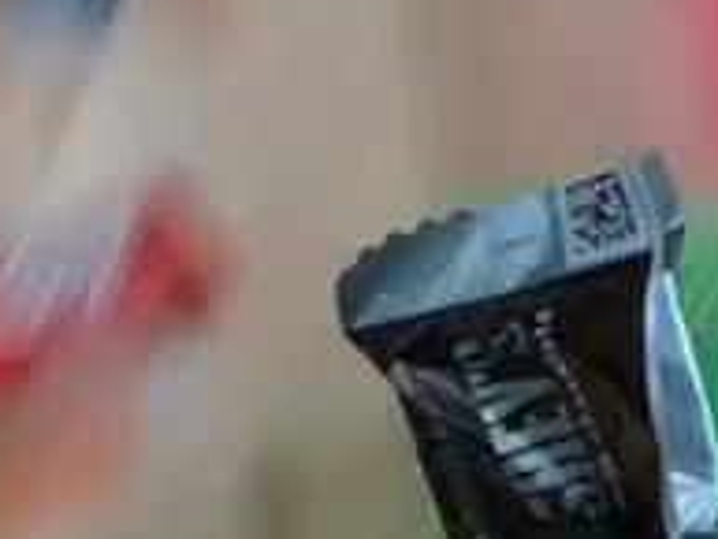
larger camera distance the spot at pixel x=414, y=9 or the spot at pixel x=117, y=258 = The spot at pixel x=414, y=9.
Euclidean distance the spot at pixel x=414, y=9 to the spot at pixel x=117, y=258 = 0.153 metres.
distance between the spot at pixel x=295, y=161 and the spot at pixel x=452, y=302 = 0.245 metres.
